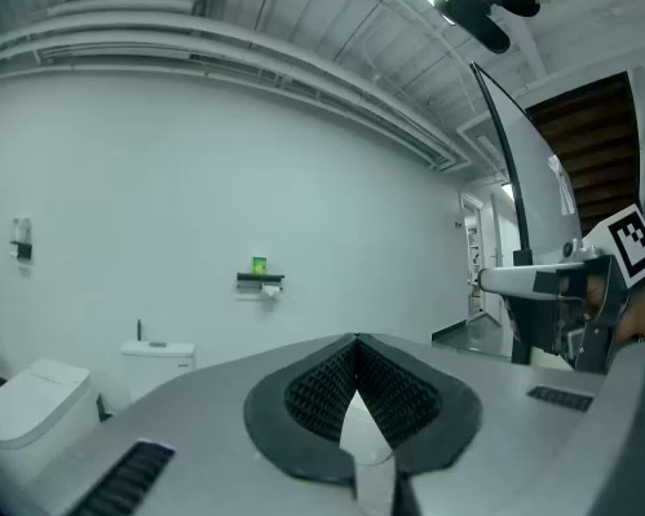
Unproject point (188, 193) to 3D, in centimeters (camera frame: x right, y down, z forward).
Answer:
(-89.2, -39.8, 114.6)

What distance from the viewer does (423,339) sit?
1968mm

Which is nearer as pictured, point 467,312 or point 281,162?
point 281,162

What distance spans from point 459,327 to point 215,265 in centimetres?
299.9

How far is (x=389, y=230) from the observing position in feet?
6.039

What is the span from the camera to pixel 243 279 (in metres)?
1.280

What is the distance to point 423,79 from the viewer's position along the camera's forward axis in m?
1.295

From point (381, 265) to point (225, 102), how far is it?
1.946 meters

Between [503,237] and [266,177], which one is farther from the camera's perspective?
[503,237]

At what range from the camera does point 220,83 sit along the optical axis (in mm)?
1203

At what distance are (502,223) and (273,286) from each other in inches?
137.57

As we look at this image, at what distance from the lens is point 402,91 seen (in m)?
1.473

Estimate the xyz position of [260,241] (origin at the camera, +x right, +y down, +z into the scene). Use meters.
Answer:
(-0.427, -0.111, 1.337)

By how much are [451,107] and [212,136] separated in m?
2.443

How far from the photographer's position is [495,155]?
1.794 metres

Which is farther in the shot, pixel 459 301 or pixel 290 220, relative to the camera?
pixel 459 301

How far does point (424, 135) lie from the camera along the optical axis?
1.691 meters
